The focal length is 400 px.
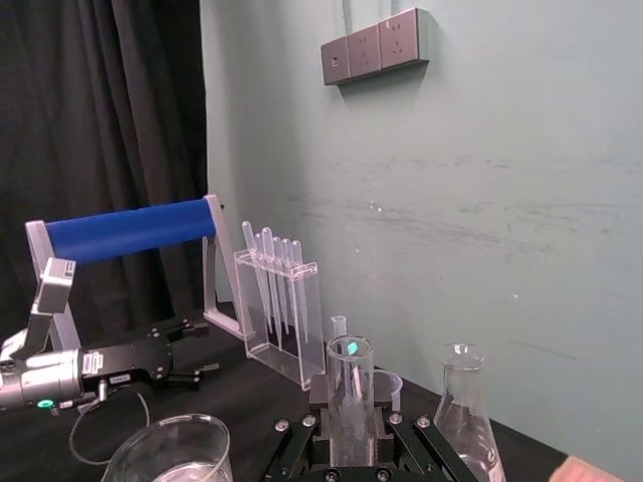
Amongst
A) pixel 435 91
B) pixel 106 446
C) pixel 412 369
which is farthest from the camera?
pixel 412 369

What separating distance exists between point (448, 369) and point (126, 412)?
45.7cm

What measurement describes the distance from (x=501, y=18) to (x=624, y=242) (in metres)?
0.381

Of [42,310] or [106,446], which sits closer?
[42,310]

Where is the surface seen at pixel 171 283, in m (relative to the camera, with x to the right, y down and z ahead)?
(-0.394, 0.093, 1.007)

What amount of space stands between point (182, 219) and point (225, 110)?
750 mm

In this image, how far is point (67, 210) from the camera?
1083 millimetres

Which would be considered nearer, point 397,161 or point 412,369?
point 397,161

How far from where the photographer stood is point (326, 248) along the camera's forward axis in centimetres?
106.4

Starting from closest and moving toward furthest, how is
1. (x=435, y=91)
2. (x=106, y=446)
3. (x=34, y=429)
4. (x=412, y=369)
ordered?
1. (x=106, y=446)
2. (x=34, y=429)
3. (x=435, y=91)
4. (x=412, y=369)

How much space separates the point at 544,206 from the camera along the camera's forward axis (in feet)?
2.036

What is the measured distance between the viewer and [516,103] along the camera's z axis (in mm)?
618

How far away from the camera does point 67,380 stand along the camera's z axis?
0.418 metres

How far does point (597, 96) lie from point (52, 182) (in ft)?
4.014

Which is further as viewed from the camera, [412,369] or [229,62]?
[229,62]

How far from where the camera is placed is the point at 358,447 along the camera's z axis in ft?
0.474

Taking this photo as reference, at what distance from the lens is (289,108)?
3.441ft

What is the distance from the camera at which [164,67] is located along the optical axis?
93.6 centimetres

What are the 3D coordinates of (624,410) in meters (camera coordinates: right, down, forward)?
(0.454, 0.248, 0.596)

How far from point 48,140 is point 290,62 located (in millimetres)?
668

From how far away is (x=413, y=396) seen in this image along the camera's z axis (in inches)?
21.42

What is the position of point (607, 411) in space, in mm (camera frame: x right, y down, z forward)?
(442, 258, 615)

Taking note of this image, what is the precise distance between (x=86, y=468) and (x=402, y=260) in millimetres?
649
